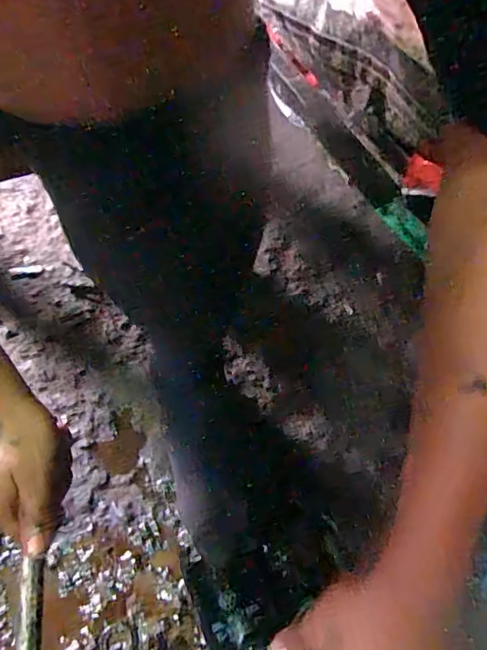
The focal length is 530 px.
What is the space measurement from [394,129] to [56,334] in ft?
1.419

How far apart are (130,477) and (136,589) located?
11.0cm

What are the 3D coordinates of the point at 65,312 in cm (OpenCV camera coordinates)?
(-21.5, -1.3, 64.3)

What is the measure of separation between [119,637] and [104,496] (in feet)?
0.430

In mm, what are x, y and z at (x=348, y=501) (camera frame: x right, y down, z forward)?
(105, 177, 511)

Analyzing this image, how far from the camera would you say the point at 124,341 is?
0.627 m

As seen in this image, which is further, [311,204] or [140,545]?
[311,204]

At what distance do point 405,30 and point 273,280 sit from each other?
28.5 cm

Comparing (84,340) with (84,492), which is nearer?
(84,492)

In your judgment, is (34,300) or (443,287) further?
(34,300)

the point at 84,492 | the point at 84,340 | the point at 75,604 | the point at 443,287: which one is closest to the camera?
the point at 443,287

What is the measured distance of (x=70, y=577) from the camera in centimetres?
47.6

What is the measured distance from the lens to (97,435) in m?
0.561

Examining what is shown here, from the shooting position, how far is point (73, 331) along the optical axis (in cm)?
63.4

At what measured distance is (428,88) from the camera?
462 mm

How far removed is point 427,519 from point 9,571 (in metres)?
0.404

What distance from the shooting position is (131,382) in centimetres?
59.1

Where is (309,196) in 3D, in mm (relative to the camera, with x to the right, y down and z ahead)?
(80, -154, 655)

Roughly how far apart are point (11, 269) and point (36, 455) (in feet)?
1.213

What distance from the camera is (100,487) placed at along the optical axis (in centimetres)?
52.5

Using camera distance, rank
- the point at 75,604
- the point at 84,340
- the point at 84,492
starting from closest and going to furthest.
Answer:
the point at 75,604 → the point at 84,492 → the point at 84,340

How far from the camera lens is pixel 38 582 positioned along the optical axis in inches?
13.81

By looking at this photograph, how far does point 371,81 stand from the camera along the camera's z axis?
534 mm
